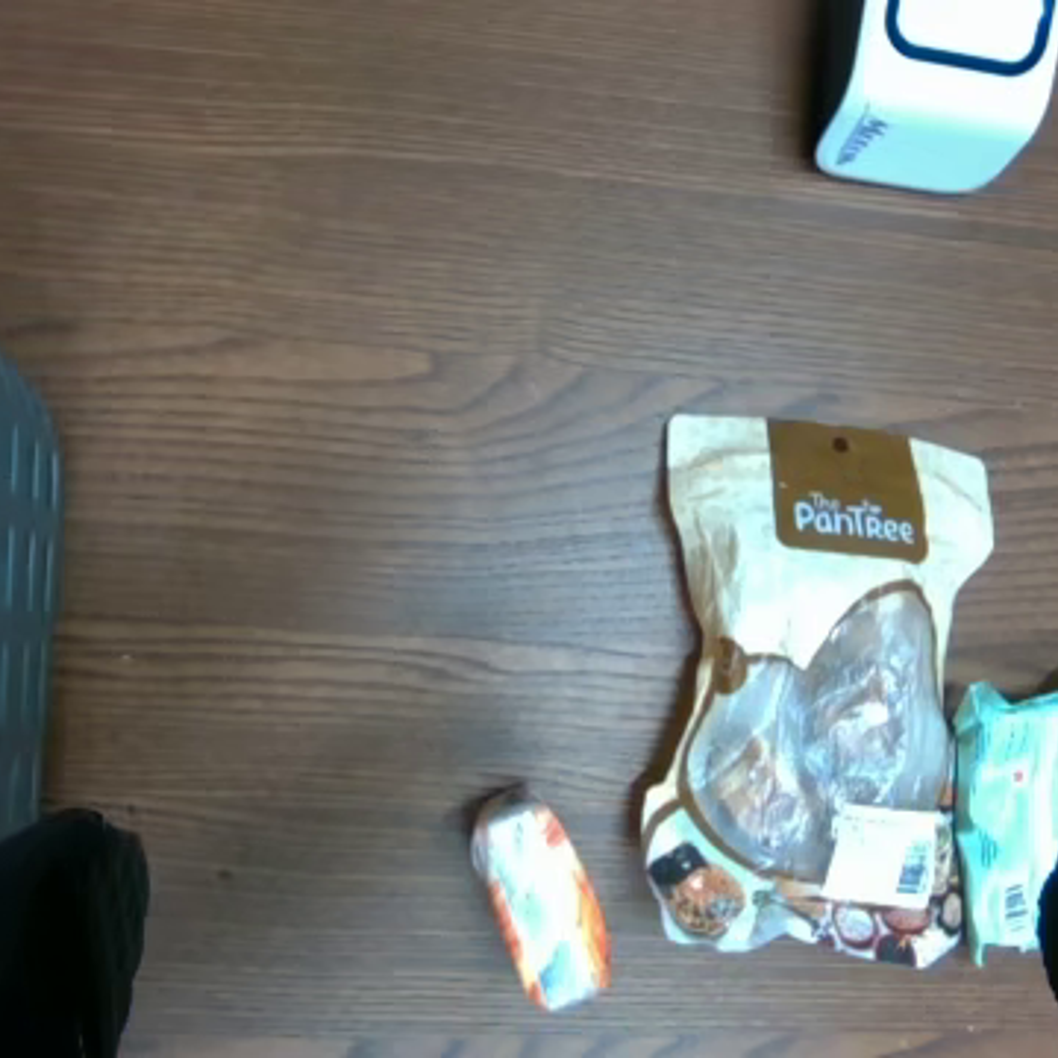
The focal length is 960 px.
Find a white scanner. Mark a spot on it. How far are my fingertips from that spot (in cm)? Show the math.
Where the fingertips would meet: pixel (575, 869), depth: about 9.5 cm
White scanner: pixel (938, 63), depth: about 39.5 cm
Ahead = object depth - fingertip depth = 39.5 - 9.5 = 30.0 cm
Right of the fingertips: about 14.8 cm
Down from the fingertips: about -22.9 cm
Straight-line distance = sqrt(ahead^2 + right^2 + down^2) = sqrt(30.0^2 + 14.8^2 + (-22.9)^2) = 40.5 cm
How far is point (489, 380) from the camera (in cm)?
41.9
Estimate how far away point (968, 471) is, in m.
0.441
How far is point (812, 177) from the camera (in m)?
0.452
